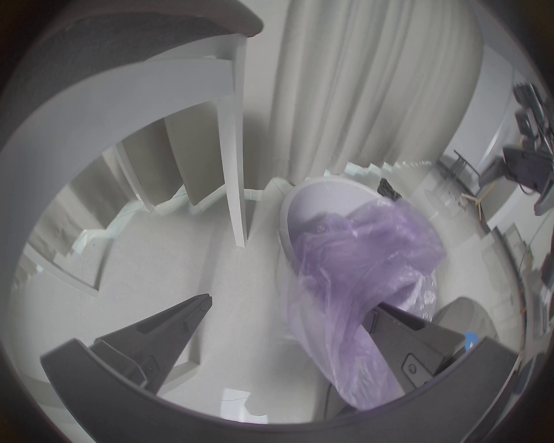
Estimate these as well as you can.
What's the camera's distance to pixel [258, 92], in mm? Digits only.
287

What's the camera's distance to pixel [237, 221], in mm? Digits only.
326

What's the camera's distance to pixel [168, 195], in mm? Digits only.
419

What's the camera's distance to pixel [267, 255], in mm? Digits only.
413

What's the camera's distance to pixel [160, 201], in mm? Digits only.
418

